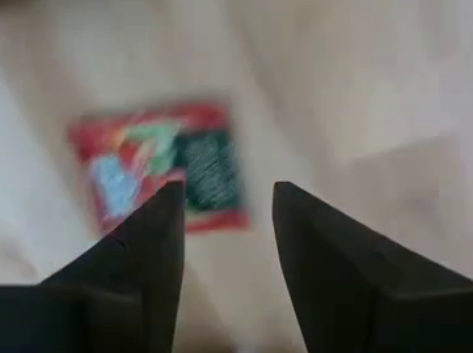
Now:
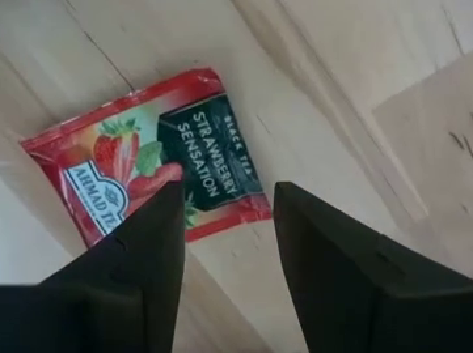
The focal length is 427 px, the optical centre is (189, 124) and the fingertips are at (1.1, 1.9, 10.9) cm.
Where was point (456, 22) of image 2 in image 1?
[425, 111]
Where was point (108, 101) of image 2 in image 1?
[138, 113]
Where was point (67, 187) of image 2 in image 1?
[94, 171]
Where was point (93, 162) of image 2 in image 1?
[117, 156]
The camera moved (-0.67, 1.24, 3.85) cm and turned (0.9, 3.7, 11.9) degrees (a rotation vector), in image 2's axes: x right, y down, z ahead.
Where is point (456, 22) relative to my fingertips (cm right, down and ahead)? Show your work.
Same point in image 1: (425, 111)
Lens distortion: small
Without the rotation = (425, 111) rotated by (-0.9, -3.7, -11.9) degrees = (383, 74)
Parallax in x = 383 − 456 = -73 px
Pixels from centre = 383 − 189 = 194 px
Depth = (focal length × move right − pixels from centre × move ahead) ÷ parallax = (427 × (-0.67) − 194 × 3.85) ÷ (-73) = (-286.09 − 746.9) ÷ (-73) = -1032.99 ÷ (-73) = 14.2 cm
Right of the camera = (x − centre x) × depth ÷ focal length = (456 − 189) × 14.2 ÷ 427 = 8.9 cm
Down from the camera = (y − centre y) × depth ÷ focal length = (22 − 124) × 14.2 ÷ 427 = -3.4 cm
Offset = (right, down, depth) − fingertips = (8.9, -3.4, 14.2) − (1.1, 1.9, 10.9) = (7.8, -5.3, 3.3) cm
Between the fingers? no
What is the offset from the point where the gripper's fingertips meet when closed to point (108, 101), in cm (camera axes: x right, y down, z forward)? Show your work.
Same point in image 1: (138, 113)
Lens distortion: small
Without the rotation = (138, 113) rotated by (-0.9, -3.7, -11.9) degrees = (109, 133)
Parallax in y = 133 − 101 = 32 px
Pixels from centre = 133 − 124 = 9 px
Depth = (focal length × move down − pixels from centre × move ahead) ÷ parallax = (427 × 1.24 − 9 × 3.85) ÷ 32 = (529.48 − 34.65) ÷ 32 = 494.83 ÷ 32 = 15.5 cm
Right of the camera = (x − centre x) × depth ÷ focal length = (108 − 189) × 15.5 ÷ 427 = -2.9 cm
Down from the camera = (y − centre y) × depth ÷ focal length = (101 − 124) × 15.5 ÷ 427 = -0.8 cm
Offset = (right, down, depth) − fingertips = (-2.9, -0.8, 15.5) − (1.1, 1.9, 10.9) = (-4.0, -2.7, 4.6) cm
Between the fingers? no
